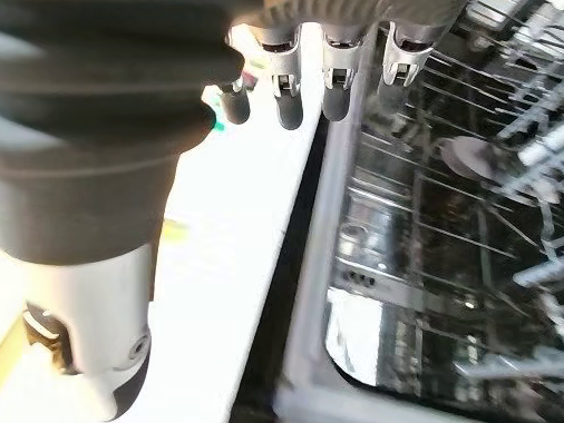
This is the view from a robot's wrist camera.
Question: Tell me the distance between point <508, 51> and point <236, 65>.
A. 11.7 inches B. 25.7 inches C. 56.5 inches D. 5.3 inches
Answer: B.

Question: I wonder if point <10, 245> is further away from the camera than point <443, 20>.
A. No B. Yes
Answer: A.

Question: For the log: distance between point <443, 20> and point <10, 245>?
A. 4.2 inches B. 6.5 inches
Answer: A.

